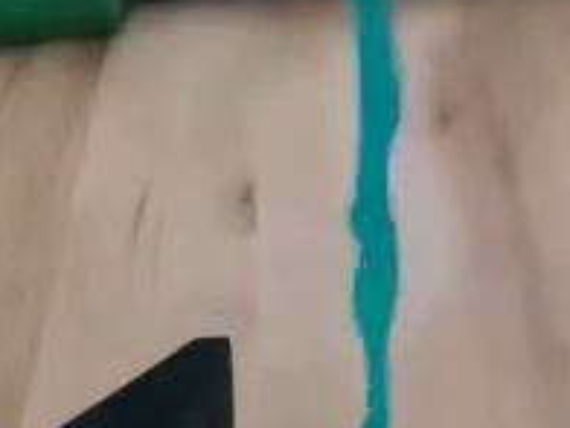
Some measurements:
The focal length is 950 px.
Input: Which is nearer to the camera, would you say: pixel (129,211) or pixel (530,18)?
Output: pixel (129,211)
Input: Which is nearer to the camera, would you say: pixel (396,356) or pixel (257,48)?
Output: pixel (396,356)
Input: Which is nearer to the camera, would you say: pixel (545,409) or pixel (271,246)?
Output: pixel (545,409)
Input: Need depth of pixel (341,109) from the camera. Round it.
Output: approx. 51 centimeters
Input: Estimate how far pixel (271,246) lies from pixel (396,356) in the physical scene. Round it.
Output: approx. 9 centimeters
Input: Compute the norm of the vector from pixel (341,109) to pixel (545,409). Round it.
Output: approx. 22 centimeters
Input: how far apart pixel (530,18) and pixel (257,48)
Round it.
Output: approx. 17 centimeters
